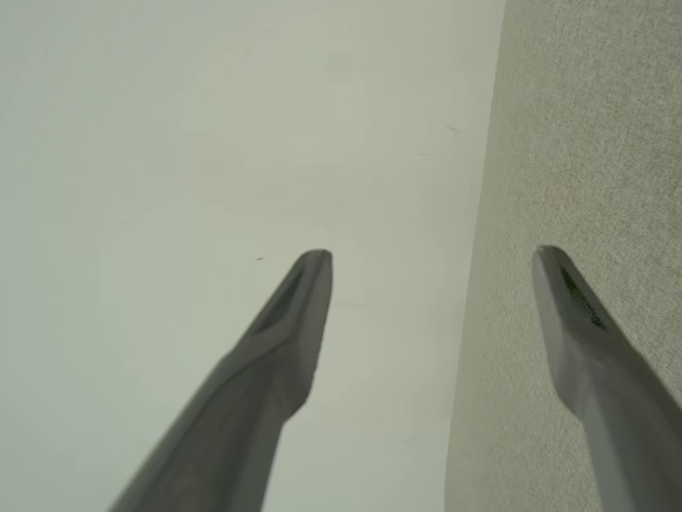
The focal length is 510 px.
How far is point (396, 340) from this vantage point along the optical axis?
0.786 meters

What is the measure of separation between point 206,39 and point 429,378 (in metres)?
0.580

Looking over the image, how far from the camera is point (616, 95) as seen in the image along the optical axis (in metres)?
0.187

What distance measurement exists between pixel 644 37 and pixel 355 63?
16.92 inches

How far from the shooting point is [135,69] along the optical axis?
58.7 centimetres

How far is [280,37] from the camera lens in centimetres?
55.9

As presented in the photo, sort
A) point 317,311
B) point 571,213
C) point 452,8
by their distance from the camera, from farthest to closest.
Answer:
1. point 452,8
2. point 571,213
3. point 317,311

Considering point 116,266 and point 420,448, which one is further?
point 420,448

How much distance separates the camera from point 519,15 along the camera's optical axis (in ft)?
1.010

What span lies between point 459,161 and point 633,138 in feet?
1.479

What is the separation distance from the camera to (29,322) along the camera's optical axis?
790mm

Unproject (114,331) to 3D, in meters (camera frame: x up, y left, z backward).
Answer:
(-0.106, 0.314, -0.793)

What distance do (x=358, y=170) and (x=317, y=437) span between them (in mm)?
511

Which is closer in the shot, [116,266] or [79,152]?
[79,152]

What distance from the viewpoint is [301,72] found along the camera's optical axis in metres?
0.576

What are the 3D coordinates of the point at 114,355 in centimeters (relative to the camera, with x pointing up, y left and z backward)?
(-14.6, 32.5, -82.0)

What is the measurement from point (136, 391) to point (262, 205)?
0.399 metres

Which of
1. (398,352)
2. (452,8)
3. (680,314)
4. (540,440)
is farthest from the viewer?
(398,352)

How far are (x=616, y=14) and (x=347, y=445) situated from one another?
86.6 cm

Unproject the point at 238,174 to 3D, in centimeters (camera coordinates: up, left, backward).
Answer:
(9.9, 12.1, -64.9)

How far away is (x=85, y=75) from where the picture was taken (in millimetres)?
593

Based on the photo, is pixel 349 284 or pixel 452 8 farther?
pixel 349 284

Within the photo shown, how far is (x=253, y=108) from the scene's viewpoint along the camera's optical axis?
0.602m
